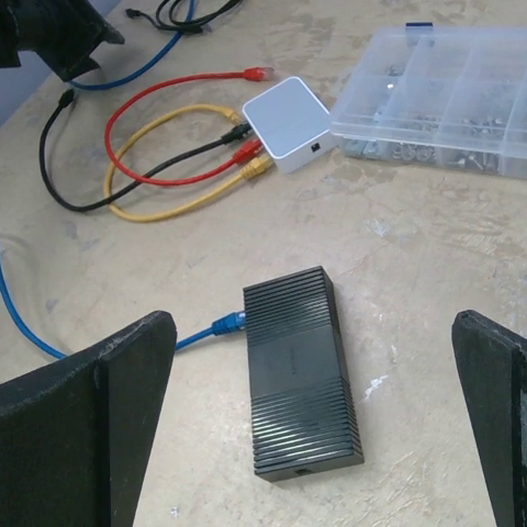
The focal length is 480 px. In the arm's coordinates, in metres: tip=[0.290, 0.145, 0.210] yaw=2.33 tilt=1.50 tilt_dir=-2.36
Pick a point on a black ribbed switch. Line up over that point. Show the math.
Black ribbed switch: pixel (304, 427)
Spot straight below the gripper: (409, 500)
Offset right in the picture ≈ -0.057 m
Offset up in the picture ≈ 0.040 m
Picture right, in the arm's axes = (cos(yaw), sin(yaw)) = (cos(2.33), sin(2.33)) = (-0.688, 0.725)
Picture up, in the arm's axes = (-sin(yaw), cos(yaw)) = (-0.725, -0.688)
Move = offset right · picture right + offset up · picture up = -0.057 · (-0.688, 0.725) + 0.040 · (-0.725, -0.688) = (0.010, -0.069) m
Target = tip + move = (0.290, 0.145) + (0.010, -0.069) = (0.300, 0.076) m
Distance to move = √(0.010² + (-0.069)²) = 0.070 m
Lined up before moving (within 0.02 m)? 0.070 ≥ 0.02, so no
